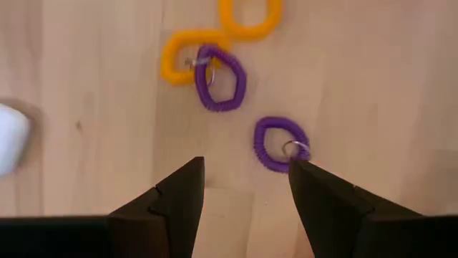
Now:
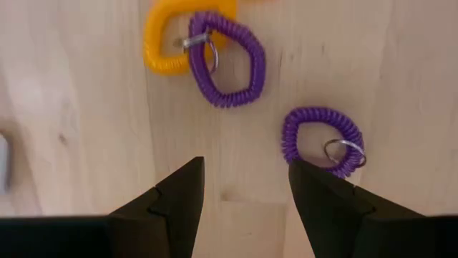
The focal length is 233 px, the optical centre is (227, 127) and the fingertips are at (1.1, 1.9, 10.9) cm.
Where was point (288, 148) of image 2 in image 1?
[258, 147]
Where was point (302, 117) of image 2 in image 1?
[268, 124]
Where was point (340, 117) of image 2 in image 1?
[294, 125]
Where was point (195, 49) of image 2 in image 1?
[200, 67]
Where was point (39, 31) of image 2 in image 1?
[80, 41]
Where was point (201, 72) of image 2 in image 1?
[202, 84]
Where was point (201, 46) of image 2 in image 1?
[204, 66]
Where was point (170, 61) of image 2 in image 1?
[180, 75]
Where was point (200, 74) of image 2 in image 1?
[200, 86]
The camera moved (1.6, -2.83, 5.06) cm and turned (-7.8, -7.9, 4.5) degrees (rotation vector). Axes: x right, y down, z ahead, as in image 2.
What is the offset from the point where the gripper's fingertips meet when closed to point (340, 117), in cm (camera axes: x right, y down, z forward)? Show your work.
Same point in image 1: (294, 125)
Lens distortion: small
With the camera's turn undone = (294, 125) rotated by (7.8, 7.9, -4.5) degrees = (330, 85)
Parallax in y = 85 − 117 = -32 px
Pixels from centre = 85 − 127 = -42 px
Depth = (focal length × move down − pixels from centre × move ahead) ÷ parallax = (233 × (-2.83) − (-42) × 5.06) ÷ (-32) = (-659.39 − (-212.52)) ÷ (-32) = -446.87 ÷ (-32) = 14.0 cm
Right of the camera = (x − centre x) × depth ÷ focal length = (340 − 227) × 14.0 ÷ 233 = 6.8 cm
Down from the camera = (y − centre y) × depth ÷ focal length = (117 − 127) × 14.0 ÷ 233 = -0.6 cm
From the fingertips = (right, down, depth) − fingertips = (6.8, -0.6, 14.0) − (1.1, 1.9, 10.9) = (5.7, -2.5, 3.1) cm
Would closing now pinch that exact spot? no
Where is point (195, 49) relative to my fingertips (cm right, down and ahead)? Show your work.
Same point in image 1: (200, 67)
Lens distortion: small
With the camera's turn undone = (200, 67) rotated by (7.8, 7.9, -4.5) degrees = (226, 34)
Parallax in x = 226 − 195 = 31 px
Pixels from centre = 226 − 227 = -1 px
Depth = (focal length × move right − pixels from centre × move ahead) ÷ parallax = (233 × 1.6 − (-1) × 5.06) ÷ 31 = (372.8 − (-5.06)) ÷ 31 = 377.86 ÷ 31 = 12.2 cm
Right of the camera = (x − centre x) × depth ÷ focal length = (195 − 227) × 12.2 ÷ 233 = -1.7 cm
Down from the camera = (y − centre y) × depth ÷ focal length = (49 − 127) × 12.2 ÷ 233 = -4.1 cm
From the fingertips = (right, down, depth) − fingertips = (-1.7, -4.1, 12.2) − (1.1, 1.9, 10.9) = (-2.8, -6.0, 1.3) cm
Would closing now pinch that exact spot? no
